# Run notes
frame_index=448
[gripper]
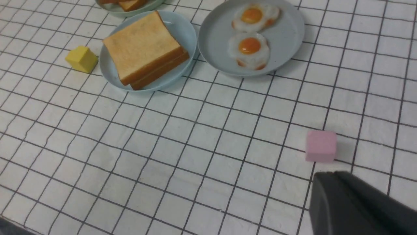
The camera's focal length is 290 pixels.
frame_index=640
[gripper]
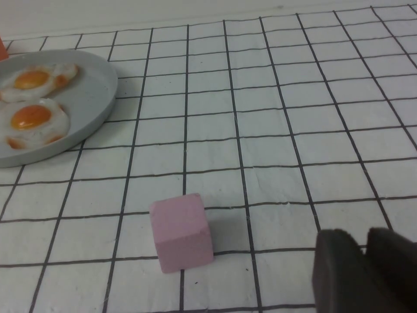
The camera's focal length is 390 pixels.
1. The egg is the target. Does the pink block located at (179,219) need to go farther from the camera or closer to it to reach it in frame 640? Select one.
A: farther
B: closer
A
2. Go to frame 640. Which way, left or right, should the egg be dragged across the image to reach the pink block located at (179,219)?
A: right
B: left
A
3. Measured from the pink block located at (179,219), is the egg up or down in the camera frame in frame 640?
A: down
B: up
B
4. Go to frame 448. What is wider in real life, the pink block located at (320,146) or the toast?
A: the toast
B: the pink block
A
